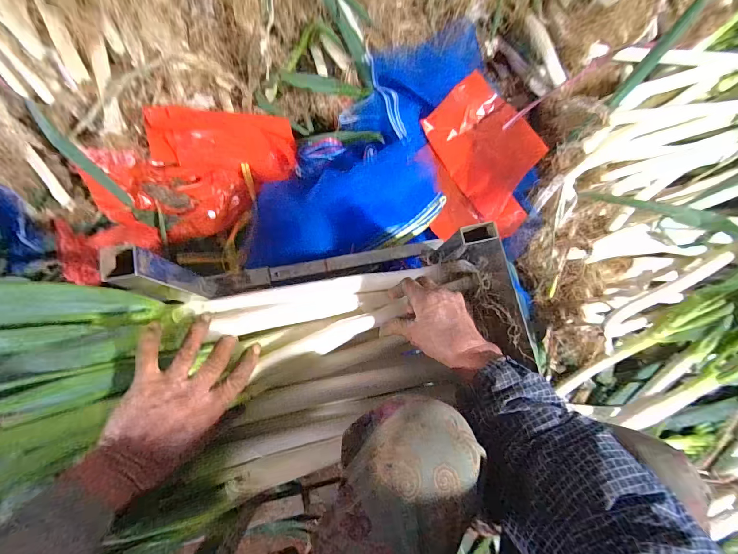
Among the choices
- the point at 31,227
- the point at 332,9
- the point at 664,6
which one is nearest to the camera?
the point at 332,9

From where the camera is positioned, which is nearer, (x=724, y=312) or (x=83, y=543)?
(x=83, y=543)

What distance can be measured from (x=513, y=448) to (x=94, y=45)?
77.6 cm

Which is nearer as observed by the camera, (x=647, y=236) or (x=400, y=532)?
(x=400, y=532)

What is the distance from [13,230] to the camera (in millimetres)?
629

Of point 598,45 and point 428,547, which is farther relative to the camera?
point 598,45

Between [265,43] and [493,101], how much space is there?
38.2 cm

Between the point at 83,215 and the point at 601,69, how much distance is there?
98.1cm

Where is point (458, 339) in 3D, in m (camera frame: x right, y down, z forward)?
(0.093, 0.064, 0.363)

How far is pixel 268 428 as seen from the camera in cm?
41.1

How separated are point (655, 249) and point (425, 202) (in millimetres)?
416

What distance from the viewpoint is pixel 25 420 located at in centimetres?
30.8

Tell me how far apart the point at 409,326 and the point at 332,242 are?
216mm

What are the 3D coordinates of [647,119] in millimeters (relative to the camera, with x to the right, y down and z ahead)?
(485, -275, 610)

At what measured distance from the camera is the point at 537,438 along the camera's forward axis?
292mm

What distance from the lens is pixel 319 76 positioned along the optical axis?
1.839 ft

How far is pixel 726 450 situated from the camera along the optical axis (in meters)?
0.639

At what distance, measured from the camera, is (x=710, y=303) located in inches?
23.91

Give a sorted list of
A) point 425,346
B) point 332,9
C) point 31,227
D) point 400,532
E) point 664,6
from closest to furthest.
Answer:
point 400,532 → point 425,346 → point 332,9 → point 664,6 → point 31,227

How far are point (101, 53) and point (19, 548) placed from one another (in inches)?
25.08

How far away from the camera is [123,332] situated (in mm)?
353

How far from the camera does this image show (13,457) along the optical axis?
0.995 ft

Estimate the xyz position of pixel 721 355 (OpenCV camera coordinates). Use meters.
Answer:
(0.660, 0.147, 0.656)
